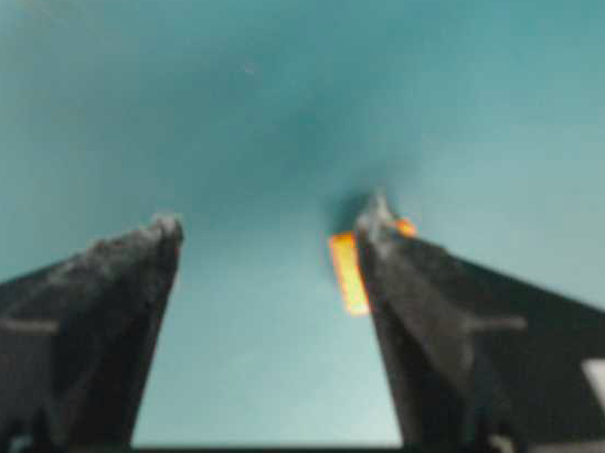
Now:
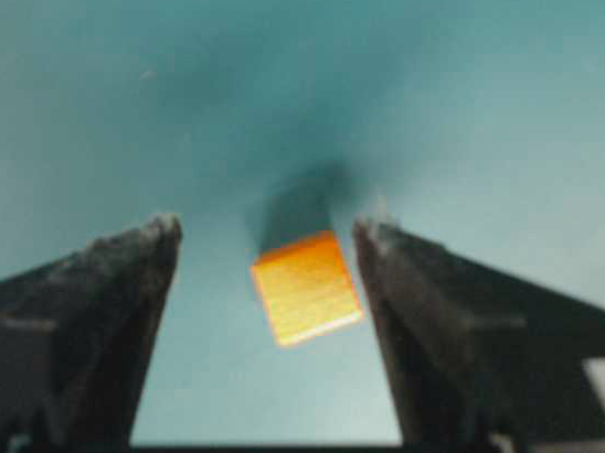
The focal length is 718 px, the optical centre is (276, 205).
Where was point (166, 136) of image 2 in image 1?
[256, 121]
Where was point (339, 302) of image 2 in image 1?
hidden
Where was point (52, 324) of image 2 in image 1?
on the gripper
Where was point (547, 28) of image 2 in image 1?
out of view
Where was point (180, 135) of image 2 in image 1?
[269, 121]
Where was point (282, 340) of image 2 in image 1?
[350, 307]
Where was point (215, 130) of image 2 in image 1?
[301, 120]
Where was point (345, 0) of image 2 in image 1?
[427, 15]
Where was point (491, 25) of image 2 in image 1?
[558, 47]
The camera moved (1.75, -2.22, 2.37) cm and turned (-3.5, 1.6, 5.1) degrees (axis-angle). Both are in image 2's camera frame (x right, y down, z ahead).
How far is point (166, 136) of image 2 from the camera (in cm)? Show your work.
Match in image 1: (256, 121)
Lens distortion: small
With the camera's turn undone = (256, 121) rotated by (3.5, -1.6, -5.1) degrees = (226, 79)
Shift in x = 226 - 166 = 60 px
Pixels from centre = 226 - 276 = -50 px
Depth = (focal length · move right - pixels from centre · move ahead) / shift = (718 · 1.75 - (-50) · 2.37) / 60 = (1256.5 - (-118.5)) / 60 = 1375 / 60 = 22.9 cm
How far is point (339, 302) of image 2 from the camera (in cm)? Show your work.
Match in image 1: hidden, so can't triangulate
Estimated depth ≈ 20.4 cm
